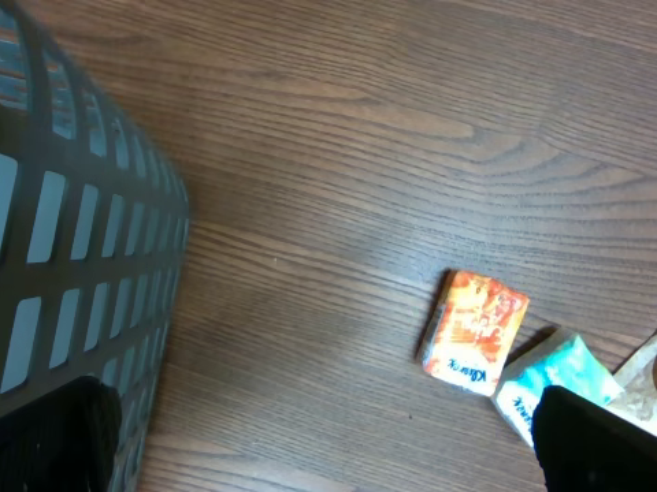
Point [119, 142] has a depth from the camera of 17.5 cm.
From the viewpoint of this photo, point [314, 376] is 33.4 cm away.
From where the picture was taken, point [605, 338] is about 33.1 cm away.
Between point [483, 342] and point [51, 386], the nearer to the camera turns out to be point [51, 386].
